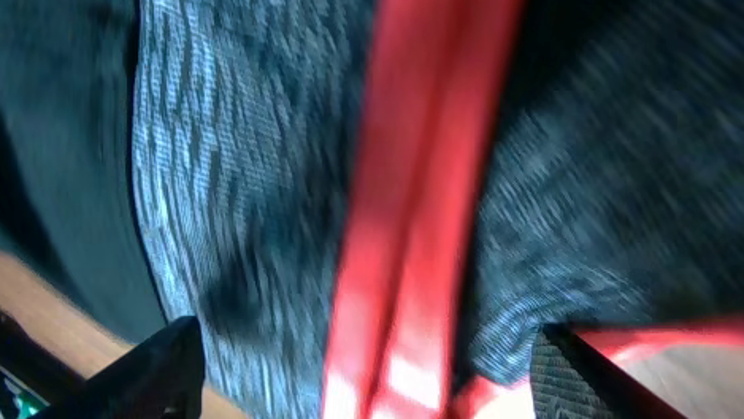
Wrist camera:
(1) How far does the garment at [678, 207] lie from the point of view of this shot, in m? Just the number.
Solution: 0.088
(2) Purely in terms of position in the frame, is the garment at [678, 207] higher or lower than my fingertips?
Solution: higher
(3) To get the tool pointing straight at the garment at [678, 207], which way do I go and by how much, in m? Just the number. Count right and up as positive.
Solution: (0.054, 0.029)
